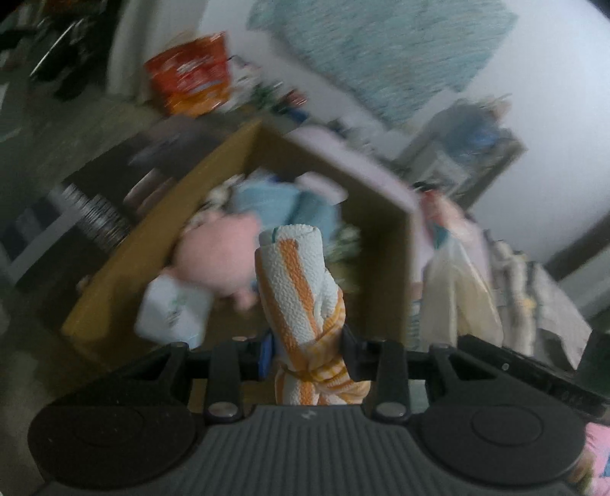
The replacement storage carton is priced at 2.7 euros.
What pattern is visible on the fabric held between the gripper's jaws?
Orange stripes on white
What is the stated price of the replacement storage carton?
2.7 euros
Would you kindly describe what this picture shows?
A black gripper holds a rolled white and orange striped cloth above an open cardboard box containing several soft-looking items, with a red bag and other household clutter around it.
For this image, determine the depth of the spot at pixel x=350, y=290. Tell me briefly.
Looks like 39.7 cm.
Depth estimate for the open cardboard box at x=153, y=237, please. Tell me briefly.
Maybe 23.6 cm.
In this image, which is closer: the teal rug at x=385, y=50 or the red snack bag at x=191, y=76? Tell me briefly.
The red snack bag is closer to the camera.
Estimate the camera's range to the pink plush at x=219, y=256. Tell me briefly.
Close to 28.2 cm.
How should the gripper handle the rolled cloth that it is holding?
Keep a gentle but steady grip around its middle so that it does not unroll or slip.
